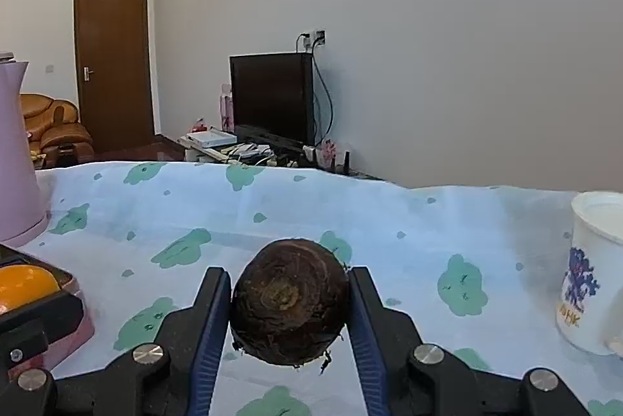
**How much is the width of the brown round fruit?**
~1.3 inches

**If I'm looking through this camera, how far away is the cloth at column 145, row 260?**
~14.5 inches

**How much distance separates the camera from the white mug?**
~7.4 inches

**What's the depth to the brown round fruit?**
~4.2 inches

